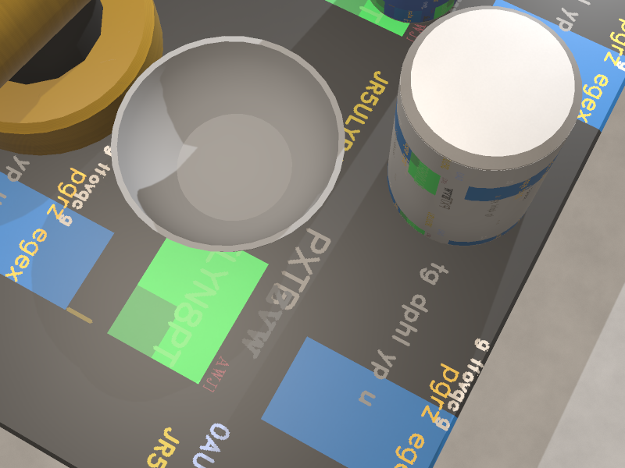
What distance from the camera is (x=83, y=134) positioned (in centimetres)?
49.7

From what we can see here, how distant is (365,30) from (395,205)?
104mm

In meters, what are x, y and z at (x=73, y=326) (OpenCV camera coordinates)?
(-0.117, 0.045, 0.485)

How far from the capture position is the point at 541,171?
414mm

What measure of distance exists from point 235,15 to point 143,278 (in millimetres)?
153

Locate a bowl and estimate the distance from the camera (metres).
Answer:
(227, 143), 0.508 metres

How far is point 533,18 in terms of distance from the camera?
41.1cm

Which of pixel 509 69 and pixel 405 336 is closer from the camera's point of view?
pixel 509 69

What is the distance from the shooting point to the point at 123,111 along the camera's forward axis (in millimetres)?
478

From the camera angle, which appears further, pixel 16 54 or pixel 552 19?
pixel 552 19

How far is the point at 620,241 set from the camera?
121.2cm

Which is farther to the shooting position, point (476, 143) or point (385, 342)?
point (385, 342)

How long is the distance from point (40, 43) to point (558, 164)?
0.853 ft

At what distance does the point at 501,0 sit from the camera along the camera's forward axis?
1.758ft

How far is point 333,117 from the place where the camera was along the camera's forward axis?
0.478m

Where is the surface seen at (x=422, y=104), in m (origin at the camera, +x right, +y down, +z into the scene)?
(0.044, -0.052, 0.397)

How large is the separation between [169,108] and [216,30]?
0.059m

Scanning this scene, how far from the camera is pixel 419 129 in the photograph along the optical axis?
1.301 feet
